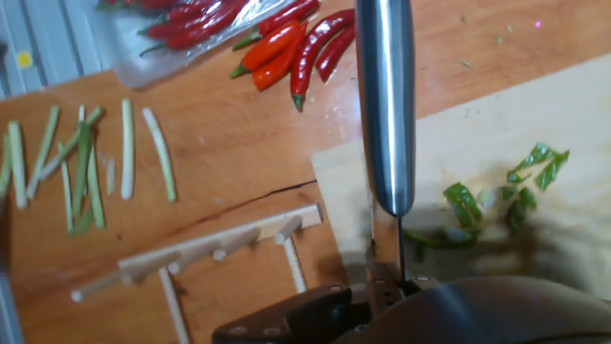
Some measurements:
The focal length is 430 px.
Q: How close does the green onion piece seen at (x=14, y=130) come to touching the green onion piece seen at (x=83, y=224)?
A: 56mm
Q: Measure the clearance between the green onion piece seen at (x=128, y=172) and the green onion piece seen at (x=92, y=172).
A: 27mm
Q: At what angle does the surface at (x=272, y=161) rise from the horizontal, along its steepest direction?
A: 0 deg
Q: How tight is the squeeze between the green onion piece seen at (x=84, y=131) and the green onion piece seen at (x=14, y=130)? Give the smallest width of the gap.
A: 51mm
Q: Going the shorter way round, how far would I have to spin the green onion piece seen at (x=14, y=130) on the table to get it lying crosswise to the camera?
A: 86 deg
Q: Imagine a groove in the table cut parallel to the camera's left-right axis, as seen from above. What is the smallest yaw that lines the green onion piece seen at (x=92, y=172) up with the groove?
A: 83 deg
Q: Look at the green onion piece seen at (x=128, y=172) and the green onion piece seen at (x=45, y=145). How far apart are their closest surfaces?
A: 74mm
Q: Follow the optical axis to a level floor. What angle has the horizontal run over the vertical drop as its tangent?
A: 8 deg
